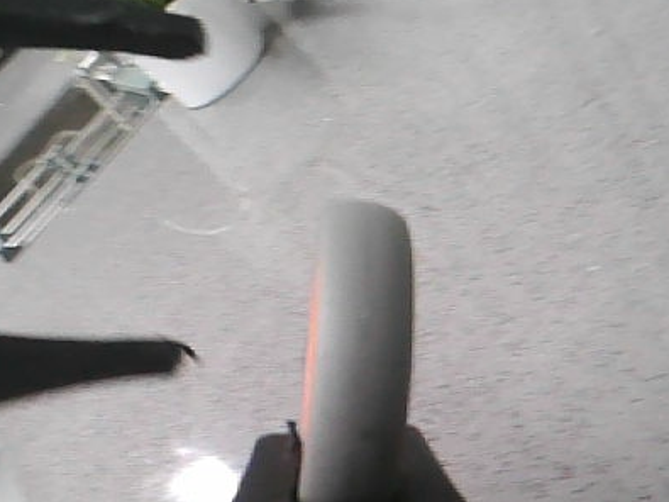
Camera-to-spot at pixel column 188, row 97 range in inches? Roughly is fine. Say it as you would aloud.
Forty-three inches
Tell me the distance between the spot at pixel column 493, row 341 and the spot at pixel column 368, row 182. (in inches) Roughly is fine. Say it as you would aloud.
Ten inches
Along the viewing direction, how far away is the spot at pixel column 493, row 341 in inches? Roughly is fine. Say it as you would aloud.
Twenty inches
Going by depth from the camera, is the spot at pixel column 627, row 314 the nearer one relative to the spot at pixel column 36, row 192?
Yep
Which object lies further away from the lens, the spot at pixel column 612, row 255 or the spot at pixel column 436, row 136?
The spot at pixel column 436, row 136
the depth at the spot at pixel column 368, row 182 in inches? Roughly is fine. Say it as you would aloud.
Twenty-eight inches
Let me check the distance from the spot at pixel column 627, row 314 to the spot at pixel column 612, row 255. (in inches) Roughly is fine. Say it as you would aloud.
Two inches
